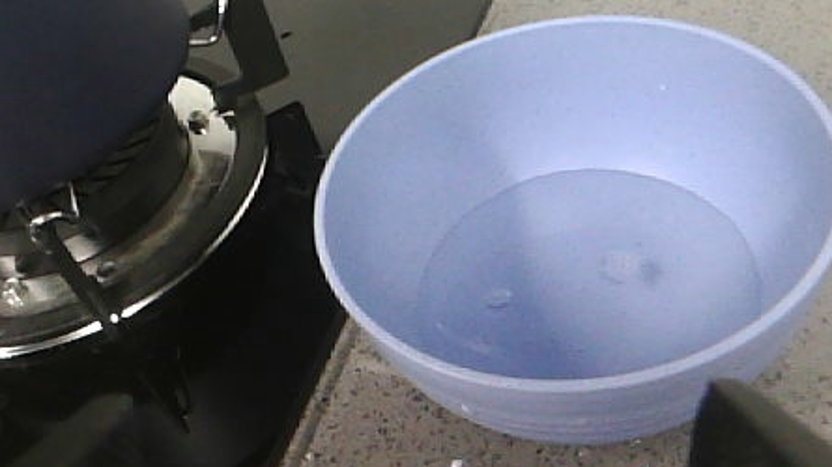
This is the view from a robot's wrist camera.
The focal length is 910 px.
In its own frame, the gripper should go toward the pot located at (2, 19) by 124 millimetres left and 26 millimetres up.
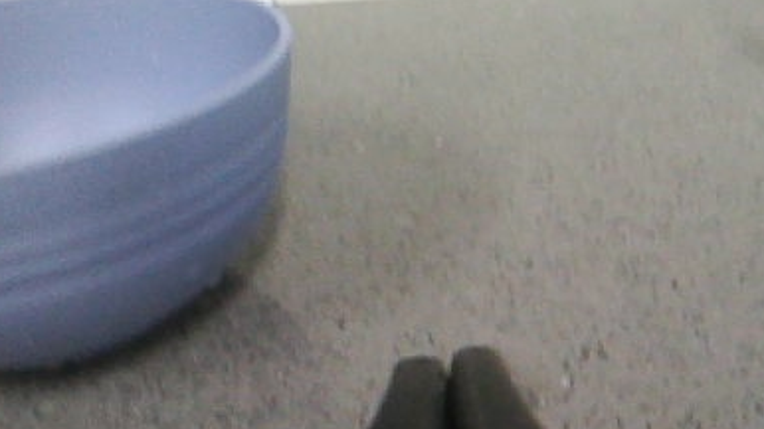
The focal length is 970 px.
In its own frame, the gripper should go toward the periwinkle ribbed bowl located at (48, 163) by 82 millimetres left and 1 millimetre up.
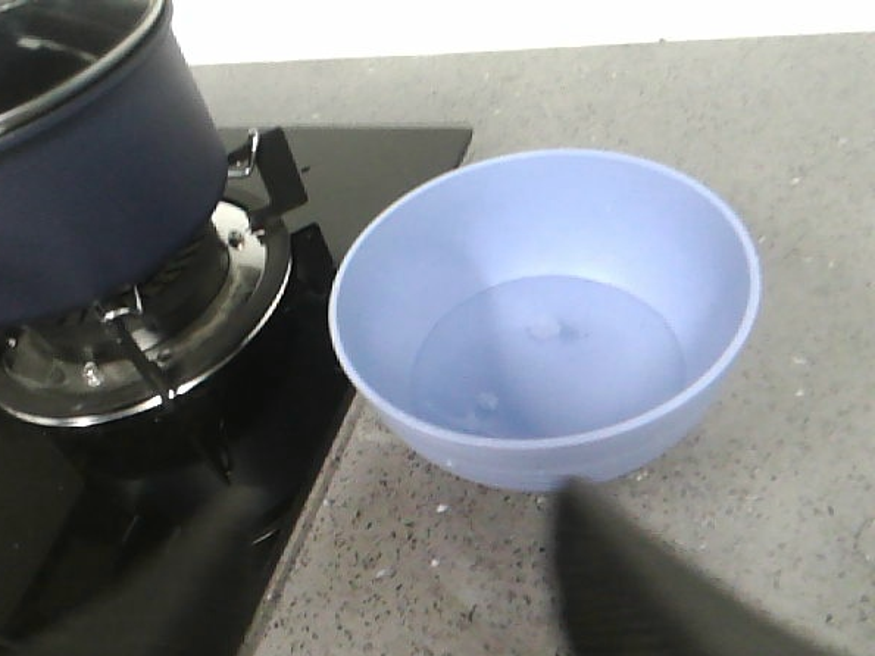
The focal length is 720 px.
In its own frame, the gripper should go toward the pot located at (83, 168) by 122 millimetres left and 35 millimetres up.
